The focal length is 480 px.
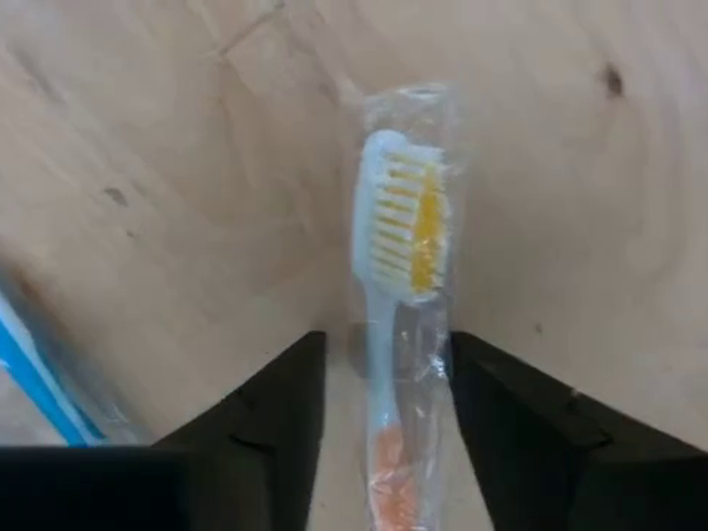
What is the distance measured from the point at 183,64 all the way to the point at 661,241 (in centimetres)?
9.9

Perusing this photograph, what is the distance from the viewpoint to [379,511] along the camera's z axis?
0.112 m

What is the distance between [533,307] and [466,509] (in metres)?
0.054

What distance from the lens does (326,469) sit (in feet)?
0.356

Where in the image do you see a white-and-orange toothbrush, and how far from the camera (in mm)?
(401,252), 91 mm

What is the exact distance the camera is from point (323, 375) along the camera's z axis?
0.092m

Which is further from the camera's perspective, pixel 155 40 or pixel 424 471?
pixel 424 471

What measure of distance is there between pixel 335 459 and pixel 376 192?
0.200ft

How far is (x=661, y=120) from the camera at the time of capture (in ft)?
0.297

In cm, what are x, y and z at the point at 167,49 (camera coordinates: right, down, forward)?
(-3.3, -3.8, 8.3)

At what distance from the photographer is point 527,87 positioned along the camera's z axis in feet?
0.288

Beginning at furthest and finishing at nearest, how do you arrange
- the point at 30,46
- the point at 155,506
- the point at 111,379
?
the point at 111,379, the point at 30,46, the point at 155,506

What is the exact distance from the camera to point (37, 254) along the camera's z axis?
0.308ft

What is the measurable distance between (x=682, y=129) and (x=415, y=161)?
5.2cm

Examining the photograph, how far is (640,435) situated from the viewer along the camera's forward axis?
0.200ft

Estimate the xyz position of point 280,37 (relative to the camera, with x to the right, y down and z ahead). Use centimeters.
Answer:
(-1.3, -4.0, 8.4)

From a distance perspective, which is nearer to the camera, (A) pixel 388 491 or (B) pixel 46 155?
(B) pixel 46 155

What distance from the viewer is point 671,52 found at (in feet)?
0.285
